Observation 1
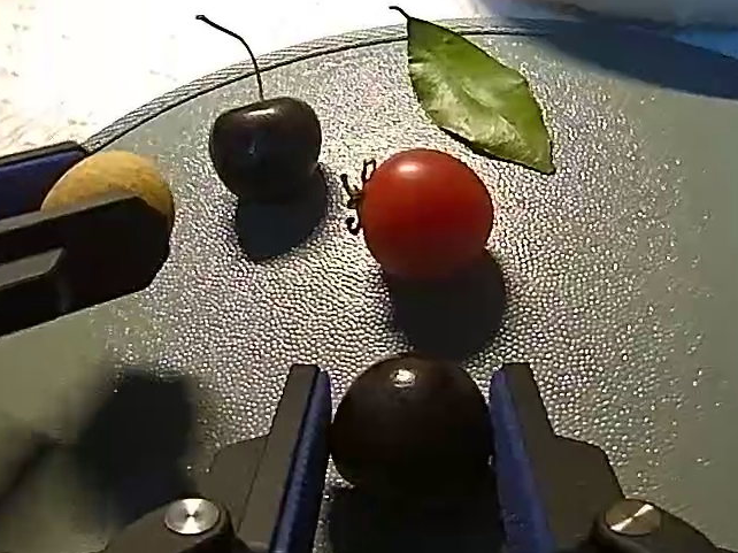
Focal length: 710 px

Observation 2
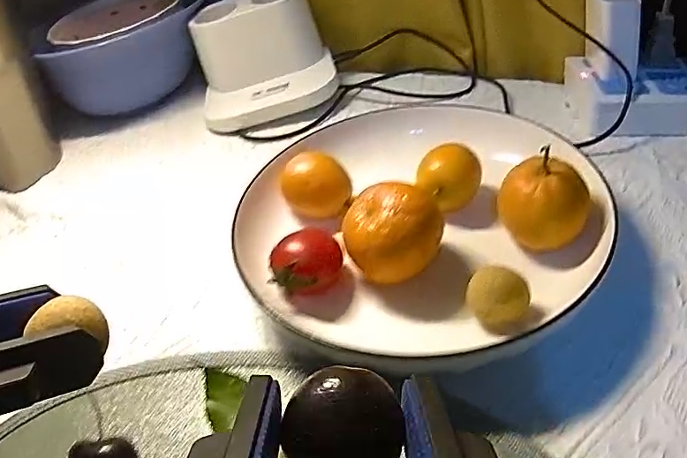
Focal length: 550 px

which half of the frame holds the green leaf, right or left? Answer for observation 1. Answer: right
